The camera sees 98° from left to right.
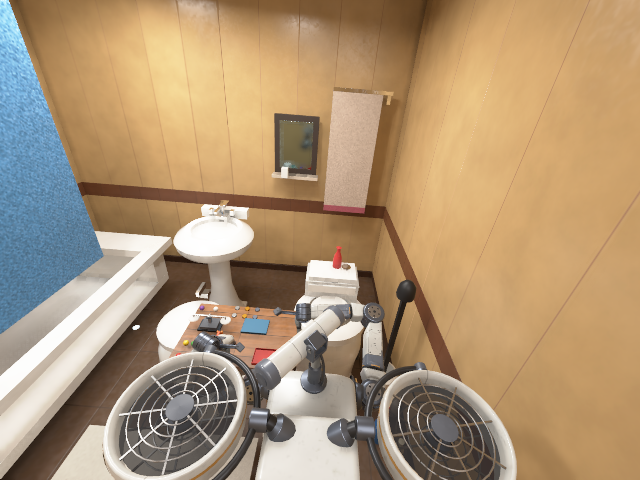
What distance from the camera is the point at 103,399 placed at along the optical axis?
1912 millimetres

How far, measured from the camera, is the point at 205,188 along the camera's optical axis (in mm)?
2894

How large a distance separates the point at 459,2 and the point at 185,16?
2004 mm

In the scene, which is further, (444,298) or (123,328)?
(123,328)

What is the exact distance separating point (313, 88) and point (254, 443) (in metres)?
2.695

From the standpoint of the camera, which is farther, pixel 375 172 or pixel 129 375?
pixel 375 172

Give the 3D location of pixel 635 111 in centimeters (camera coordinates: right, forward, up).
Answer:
(69.1, 60.7, 28.1)

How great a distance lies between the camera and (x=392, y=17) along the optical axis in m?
2.149

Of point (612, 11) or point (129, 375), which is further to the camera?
point (129, 375)

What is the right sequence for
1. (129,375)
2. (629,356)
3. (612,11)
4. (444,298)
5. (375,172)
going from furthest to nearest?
(375,172)
(129,375)
(444,298)
(612,11)
(629,356)

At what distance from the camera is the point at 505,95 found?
1063 millimetres

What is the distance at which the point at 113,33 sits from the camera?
7.435 ft

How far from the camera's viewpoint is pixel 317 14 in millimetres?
2157

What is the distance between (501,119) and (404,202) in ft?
3.909

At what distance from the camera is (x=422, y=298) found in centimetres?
171.3

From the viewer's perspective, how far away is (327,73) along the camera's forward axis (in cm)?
234.8

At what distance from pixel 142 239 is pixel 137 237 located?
70 millimetres

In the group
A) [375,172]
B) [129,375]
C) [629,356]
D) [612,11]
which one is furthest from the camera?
[375,172]

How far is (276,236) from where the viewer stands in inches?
123.82

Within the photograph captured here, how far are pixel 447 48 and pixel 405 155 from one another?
811mm

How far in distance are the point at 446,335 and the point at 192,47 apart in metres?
2.818

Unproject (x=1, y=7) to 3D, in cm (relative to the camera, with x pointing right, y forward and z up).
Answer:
(-158.8, 138.3, 116.0)

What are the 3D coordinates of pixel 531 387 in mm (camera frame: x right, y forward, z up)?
(632, 828, -440)
